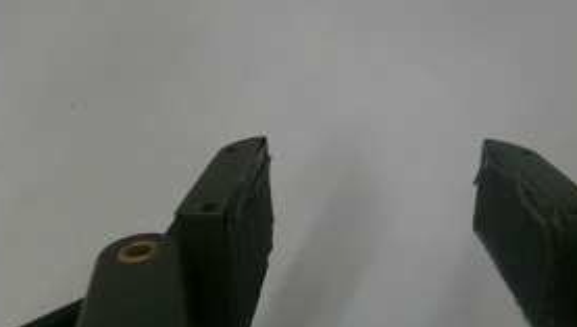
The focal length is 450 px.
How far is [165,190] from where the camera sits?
0.16 meters

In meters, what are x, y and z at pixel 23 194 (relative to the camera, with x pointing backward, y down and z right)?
(-0.159, 0.010, -0.086)

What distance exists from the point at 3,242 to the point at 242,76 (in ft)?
0.31

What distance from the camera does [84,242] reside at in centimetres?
15.3

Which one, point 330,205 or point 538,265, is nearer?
point 538,265

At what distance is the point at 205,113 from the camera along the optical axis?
0.559 ft

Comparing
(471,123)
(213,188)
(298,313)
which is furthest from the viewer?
(471,123)

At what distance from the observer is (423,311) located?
0.14 metres

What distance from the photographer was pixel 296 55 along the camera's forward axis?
180 millimetres

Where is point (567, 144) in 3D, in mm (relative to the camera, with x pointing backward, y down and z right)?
(-168, -8, 111)

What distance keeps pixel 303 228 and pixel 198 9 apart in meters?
0.10

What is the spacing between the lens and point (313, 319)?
0.14 metres

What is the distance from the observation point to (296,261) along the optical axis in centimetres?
15.1

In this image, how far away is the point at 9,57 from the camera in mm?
178

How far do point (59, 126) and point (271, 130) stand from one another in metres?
0.07

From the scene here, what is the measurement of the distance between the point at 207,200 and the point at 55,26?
0.14 meters

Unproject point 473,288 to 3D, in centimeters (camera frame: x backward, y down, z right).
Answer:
(-14.8, 4.3, 6.4)

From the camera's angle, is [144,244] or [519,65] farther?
[519,65]

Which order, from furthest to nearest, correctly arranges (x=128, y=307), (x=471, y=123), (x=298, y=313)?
1. (x=471, y=123)
2. (x=298, y=313)
3. (x=128, y=307)

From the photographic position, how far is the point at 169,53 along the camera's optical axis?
179 mm

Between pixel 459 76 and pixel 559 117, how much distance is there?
4.4 cm
